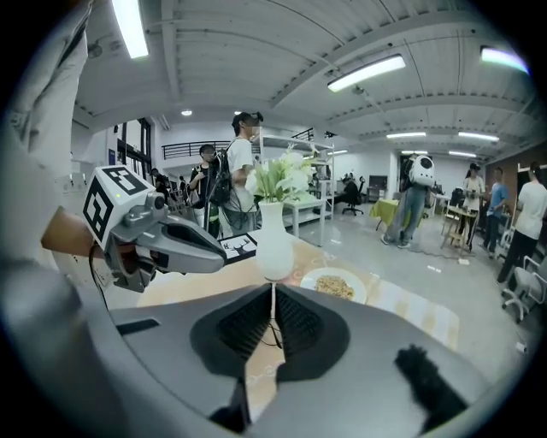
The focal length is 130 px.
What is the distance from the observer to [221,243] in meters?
0.534

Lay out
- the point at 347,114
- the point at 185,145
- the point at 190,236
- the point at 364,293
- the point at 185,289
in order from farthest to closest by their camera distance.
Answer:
the point at 185,145
the point at 347,114
the point at 185,289
the point at 364,293
the point at 190,236

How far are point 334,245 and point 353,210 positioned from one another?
2180 millimetres

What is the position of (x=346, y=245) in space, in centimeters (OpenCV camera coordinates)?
(123.9, 44.3, 207.7)

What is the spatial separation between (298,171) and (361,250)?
2.222 m

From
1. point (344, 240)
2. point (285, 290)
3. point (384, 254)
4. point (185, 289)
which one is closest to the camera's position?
point (285, 290)

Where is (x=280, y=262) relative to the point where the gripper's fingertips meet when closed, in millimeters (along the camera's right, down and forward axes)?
(18, 47, 189)

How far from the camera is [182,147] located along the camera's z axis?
4470mm

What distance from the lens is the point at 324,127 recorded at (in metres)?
3.221

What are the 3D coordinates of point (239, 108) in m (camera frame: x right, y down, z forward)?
(-0.755, -2.311, 2.103)

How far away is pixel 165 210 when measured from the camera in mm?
152

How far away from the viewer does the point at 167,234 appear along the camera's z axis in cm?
12.7

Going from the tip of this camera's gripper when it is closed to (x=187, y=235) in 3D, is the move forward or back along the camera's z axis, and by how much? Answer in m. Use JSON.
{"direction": "forward", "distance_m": 0.058}

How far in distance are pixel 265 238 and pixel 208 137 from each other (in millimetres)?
6146

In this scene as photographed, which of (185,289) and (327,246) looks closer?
(185,289)

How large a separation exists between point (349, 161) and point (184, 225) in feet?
21.587

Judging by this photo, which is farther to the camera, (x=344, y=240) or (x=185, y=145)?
(x=185, y=145)

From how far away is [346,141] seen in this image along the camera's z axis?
4.603 metres

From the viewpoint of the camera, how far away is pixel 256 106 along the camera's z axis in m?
2.195

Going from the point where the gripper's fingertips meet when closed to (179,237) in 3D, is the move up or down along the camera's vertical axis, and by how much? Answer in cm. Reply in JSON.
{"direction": "up", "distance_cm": 2.8}

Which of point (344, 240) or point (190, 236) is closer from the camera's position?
point (190, 236)

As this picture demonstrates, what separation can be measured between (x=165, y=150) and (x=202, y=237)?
6839 mm

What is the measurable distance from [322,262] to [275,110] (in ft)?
11.047

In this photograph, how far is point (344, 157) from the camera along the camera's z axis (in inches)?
203.06

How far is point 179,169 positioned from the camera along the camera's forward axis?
473.3 cm

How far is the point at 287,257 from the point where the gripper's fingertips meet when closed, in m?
0.204

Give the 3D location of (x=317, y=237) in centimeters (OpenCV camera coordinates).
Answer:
(80.3, 33.9, 242.0)
